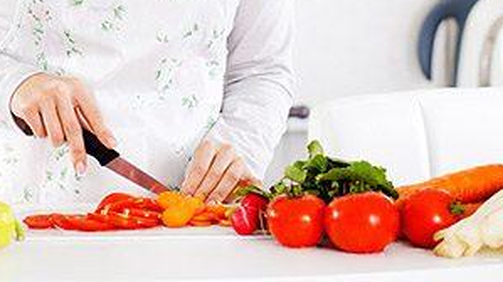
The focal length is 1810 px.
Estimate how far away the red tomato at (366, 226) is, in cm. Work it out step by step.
Edge pixels: (324, 222), (400, 222)
Physical size ≈ 7.1 cm
Apparent size = 400 − 324 = 76 px
Depth = focal length × physical size ÷ apparent size = 1810 × 7.1 ÷ 76 = 169.1 cm
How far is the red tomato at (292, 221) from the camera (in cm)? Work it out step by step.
Edge pixels: (266, 221), (325, 221)
Physical size ≈ 5.6 cm
Apparent size = 325 − 266 = 59 px
Depth = focal length × physical size ÷ apparent size = 1810 × 5.6 ÷ 59 = 171.8 cm
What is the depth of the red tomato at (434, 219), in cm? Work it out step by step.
Edge pixels: (399, 209), (464, 209)
Physical size ≈ 6.2 cm
Apparent size = 464 − 399 = 65 px
Depth = focal length × physical size ÷ apparent size = 1810 × 6.2 ÷ 65 = 172.6 cm
